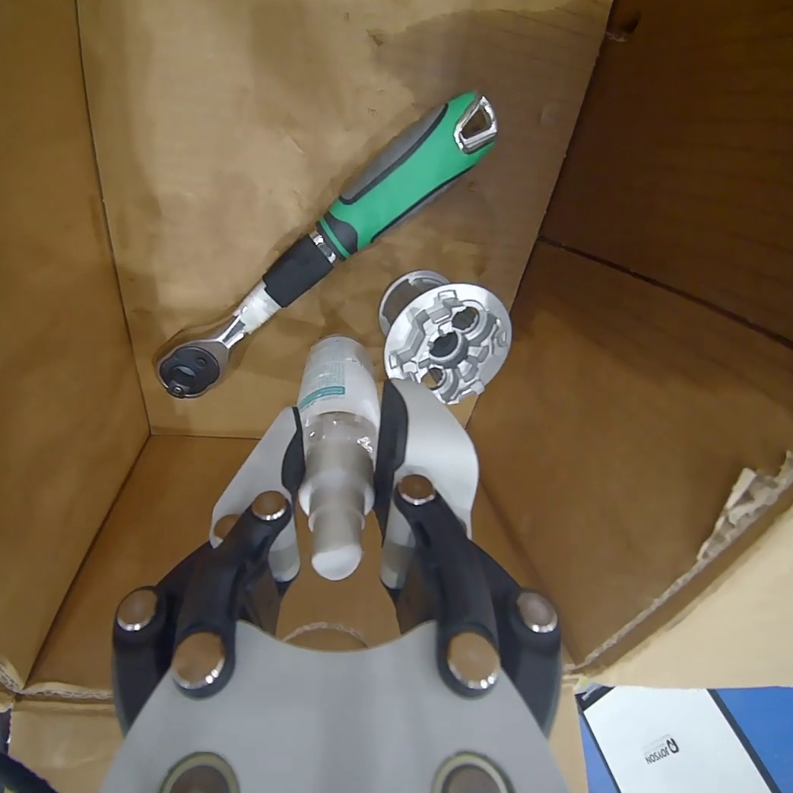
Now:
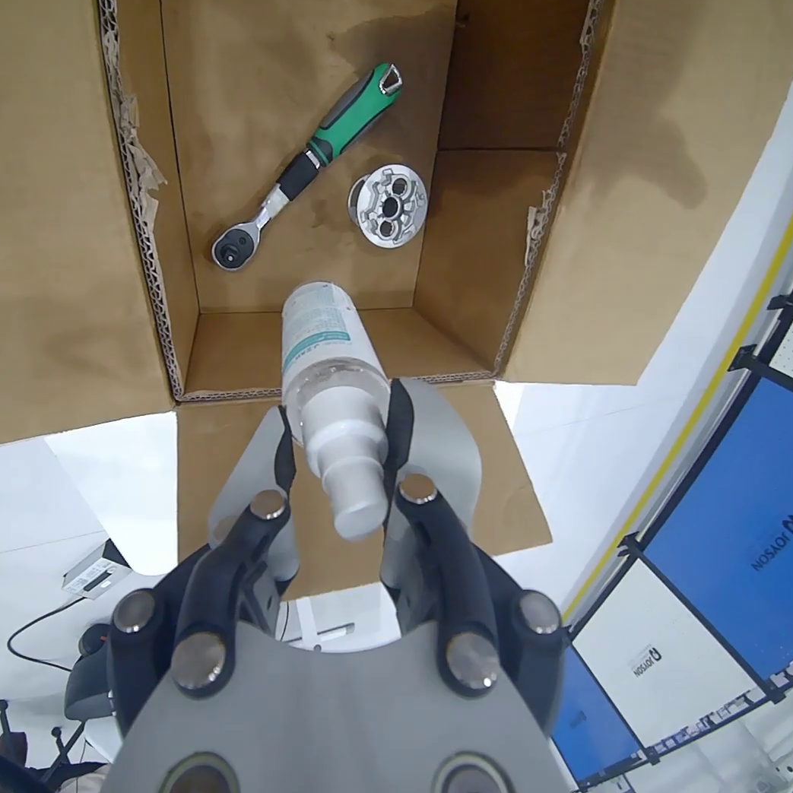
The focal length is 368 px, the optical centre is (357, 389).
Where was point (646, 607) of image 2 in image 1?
[670, 696]
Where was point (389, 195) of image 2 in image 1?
[445, 332]
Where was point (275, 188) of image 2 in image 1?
[259, 288]
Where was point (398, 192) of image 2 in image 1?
[460, 327]
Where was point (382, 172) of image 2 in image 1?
[437, 295]
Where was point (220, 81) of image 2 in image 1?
[174, 110]
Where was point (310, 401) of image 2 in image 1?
moved
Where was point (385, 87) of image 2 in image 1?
[463, 138]
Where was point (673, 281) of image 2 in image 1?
out of view
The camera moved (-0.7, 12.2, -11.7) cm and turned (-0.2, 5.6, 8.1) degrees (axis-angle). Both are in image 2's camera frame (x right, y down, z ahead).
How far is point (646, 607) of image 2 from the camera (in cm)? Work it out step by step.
Same point in image 1: (670, 696)
Lens distortion: too large to triangulate
Depth by eye ≈ 243.7 cm
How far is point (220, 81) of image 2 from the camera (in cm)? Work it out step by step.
Same point in image 1: (174, 110)
Lens distortion: too large to triangulate
Depth by eye ≈ 25.5 cm
